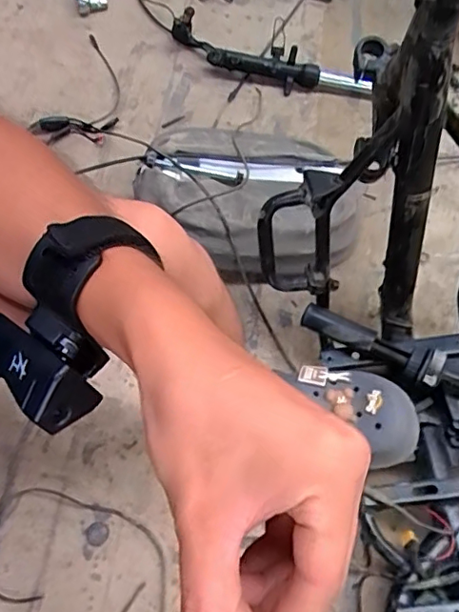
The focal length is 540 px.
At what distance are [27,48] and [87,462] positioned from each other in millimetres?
801

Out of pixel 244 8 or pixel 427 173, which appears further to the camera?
pixel 244 8

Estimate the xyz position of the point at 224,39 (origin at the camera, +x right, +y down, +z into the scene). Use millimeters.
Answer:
(-10, -525, 1048)

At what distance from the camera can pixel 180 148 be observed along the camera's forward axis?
813mm

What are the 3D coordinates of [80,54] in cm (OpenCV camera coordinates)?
(-28.4, -47.8, 100.8)

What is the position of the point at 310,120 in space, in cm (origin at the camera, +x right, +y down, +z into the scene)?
(14.4, -32.9, 95.4)

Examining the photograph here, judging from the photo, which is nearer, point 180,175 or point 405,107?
point 405,107

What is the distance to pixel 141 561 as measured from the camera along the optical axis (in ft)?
2.208

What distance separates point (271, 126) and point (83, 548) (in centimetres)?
71.2

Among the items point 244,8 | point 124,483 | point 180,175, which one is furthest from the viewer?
point 244,8

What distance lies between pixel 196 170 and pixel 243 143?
0.327ft

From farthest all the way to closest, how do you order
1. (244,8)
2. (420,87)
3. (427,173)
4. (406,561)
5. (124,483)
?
(244,8) > (124,483) > (406,561) > (427,173) > (420,87)

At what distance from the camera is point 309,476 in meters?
0.189

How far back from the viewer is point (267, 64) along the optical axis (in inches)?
37.14

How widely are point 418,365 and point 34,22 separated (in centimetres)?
96.4

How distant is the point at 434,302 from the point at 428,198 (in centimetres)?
27.3

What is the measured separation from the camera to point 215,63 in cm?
97.1

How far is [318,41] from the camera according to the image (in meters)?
1.003

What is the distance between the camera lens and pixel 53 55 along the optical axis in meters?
1.008

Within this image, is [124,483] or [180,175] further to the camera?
[180,175]

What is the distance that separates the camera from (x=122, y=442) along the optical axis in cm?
73.2

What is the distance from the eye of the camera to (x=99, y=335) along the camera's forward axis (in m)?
0.246

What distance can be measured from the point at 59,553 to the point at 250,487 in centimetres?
57.3
